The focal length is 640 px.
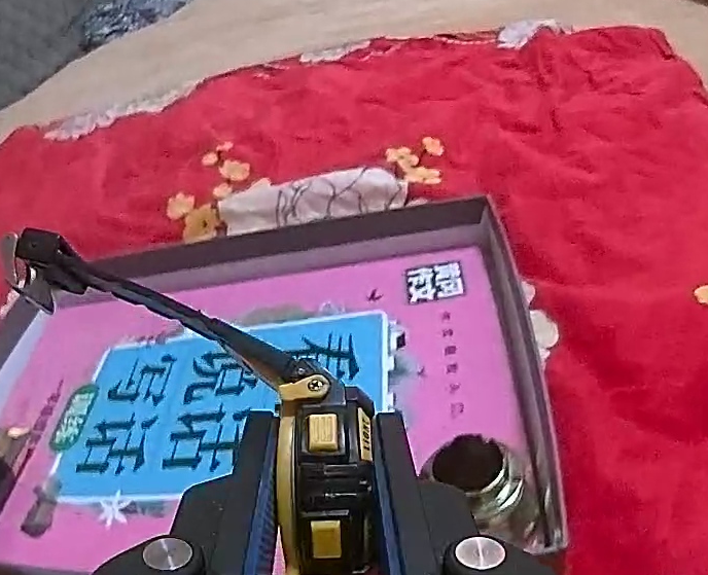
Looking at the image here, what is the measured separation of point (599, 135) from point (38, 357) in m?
0.427

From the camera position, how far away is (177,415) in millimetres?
301

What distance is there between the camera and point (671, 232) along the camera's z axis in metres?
0.345

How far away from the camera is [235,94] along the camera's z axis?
669 mm

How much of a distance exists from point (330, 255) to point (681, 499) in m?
0.240

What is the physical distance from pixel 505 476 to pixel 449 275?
0.545 ft

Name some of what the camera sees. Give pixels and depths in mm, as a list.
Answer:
- yellow-and-black watch (326, 477): 103 mm

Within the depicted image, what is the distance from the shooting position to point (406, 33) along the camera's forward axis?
78.8 cm

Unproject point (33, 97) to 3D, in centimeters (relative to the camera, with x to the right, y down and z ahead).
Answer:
(-55.4, -32.7, 96.5)

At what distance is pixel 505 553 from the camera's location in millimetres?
80

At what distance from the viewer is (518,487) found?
0.198m

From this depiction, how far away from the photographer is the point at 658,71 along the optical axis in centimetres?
52.0

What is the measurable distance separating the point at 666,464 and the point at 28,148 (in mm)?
753

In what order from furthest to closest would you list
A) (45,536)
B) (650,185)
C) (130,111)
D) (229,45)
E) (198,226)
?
(229,45)
(130,111)
(198,226)
(650,185)
(45,536)

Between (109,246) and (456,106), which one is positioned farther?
(456,106)

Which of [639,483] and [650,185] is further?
[650,185]

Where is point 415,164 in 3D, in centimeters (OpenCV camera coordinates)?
(4.6, -9.3, 47.1)

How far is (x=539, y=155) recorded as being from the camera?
44.1cm
